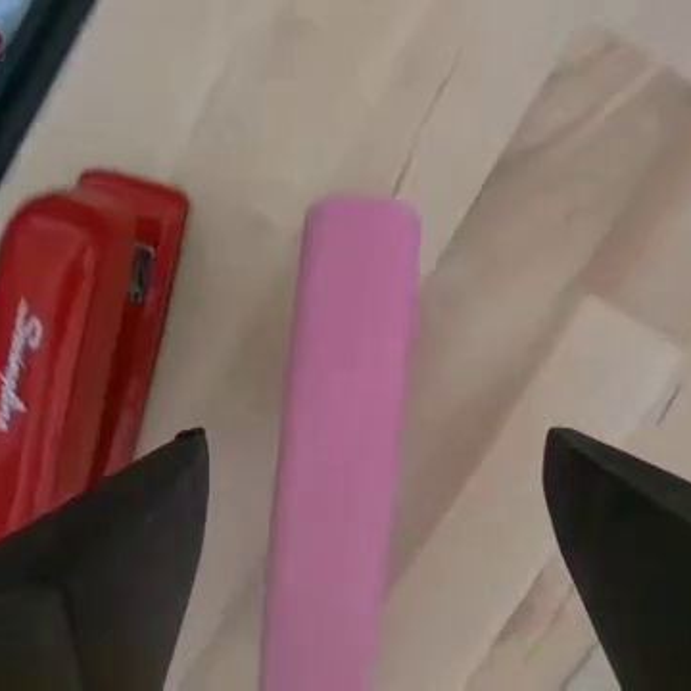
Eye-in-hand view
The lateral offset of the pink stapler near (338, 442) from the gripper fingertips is 7 millimeters to the left.
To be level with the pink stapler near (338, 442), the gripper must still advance 40 millimeters.
